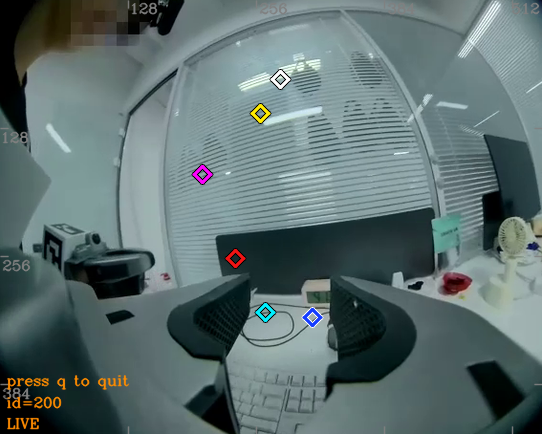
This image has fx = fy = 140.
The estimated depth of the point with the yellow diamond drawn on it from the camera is 57 cm.
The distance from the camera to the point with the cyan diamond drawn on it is 43 cm.
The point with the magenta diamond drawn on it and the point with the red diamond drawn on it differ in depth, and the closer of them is the point with the red diamond drawn on it.
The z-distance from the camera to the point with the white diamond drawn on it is 53 cm.
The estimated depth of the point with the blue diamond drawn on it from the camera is 36 cm.
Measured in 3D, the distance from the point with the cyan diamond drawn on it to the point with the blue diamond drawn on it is 15 cm.
